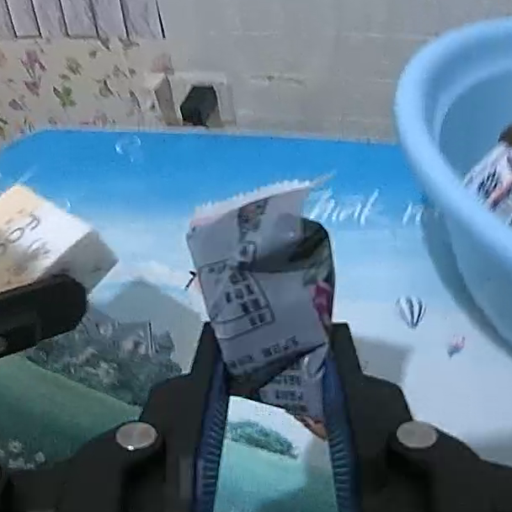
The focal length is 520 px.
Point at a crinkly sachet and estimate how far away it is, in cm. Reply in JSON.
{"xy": [261, 291], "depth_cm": 10.9}
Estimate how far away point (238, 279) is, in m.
0.108
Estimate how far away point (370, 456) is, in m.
0.075
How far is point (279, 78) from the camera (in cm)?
83.2
